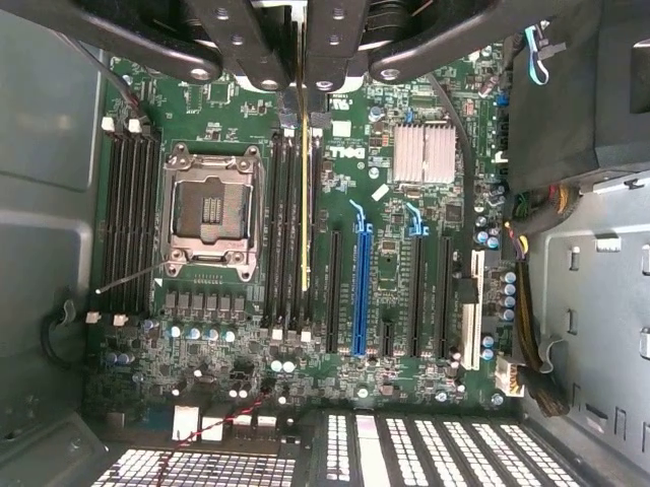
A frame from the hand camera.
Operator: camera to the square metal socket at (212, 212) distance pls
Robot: Around 11.9in.
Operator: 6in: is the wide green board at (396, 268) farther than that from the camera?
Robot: Yep.
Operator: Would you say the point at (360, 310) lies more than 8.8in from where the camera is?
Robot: Yep.
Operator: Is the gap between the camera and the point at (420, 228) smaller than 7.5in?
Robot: Nope.
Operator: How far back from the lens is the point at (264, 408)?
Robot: Around 11.6in.
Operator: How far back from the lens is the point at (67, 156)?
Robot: Around 10.8in.
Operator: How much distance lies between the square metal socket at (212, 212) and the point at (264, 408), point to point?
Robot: Around 6.0in.
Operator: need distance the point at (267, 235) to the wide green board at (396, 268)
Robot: Around 3.9in.
